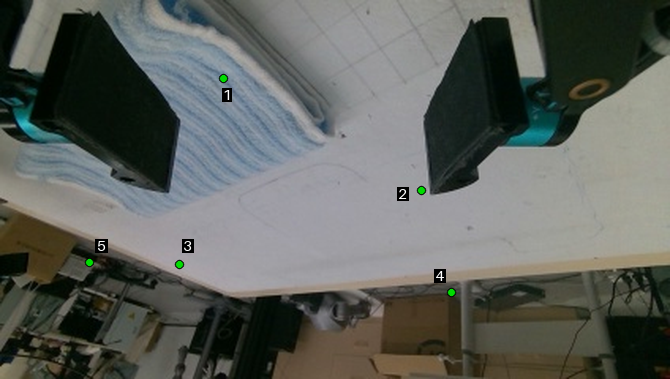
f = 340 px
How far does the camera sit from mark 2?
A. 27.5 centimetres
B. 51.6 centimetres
A

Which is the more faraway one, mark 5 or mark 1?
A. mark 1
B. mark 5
B

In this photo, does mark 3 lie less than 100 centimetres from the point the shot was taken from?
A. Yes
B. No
A

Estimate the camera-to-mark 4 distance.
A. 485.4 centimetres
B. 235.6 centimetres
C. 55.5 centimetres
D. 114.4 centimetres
B

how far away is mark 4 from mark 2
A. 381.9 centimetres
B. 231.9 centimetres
B

